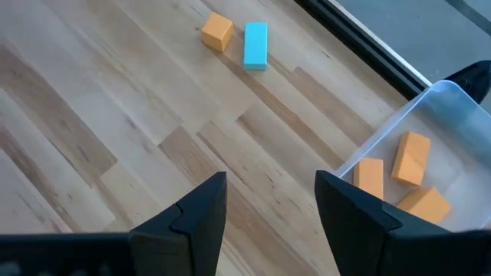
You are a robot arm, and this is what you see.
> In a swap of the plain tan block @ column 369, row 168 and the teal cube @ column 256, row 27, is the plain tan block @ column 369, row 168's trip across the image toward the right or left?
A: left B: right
A
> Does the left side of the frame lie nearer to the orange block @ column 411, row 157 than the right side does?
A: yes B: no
B
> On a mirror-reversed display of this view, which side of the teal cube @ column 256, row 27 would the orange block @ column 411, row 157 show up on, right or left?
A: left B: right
A
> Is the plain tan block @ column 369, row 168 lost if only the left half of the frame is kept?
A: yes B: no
A
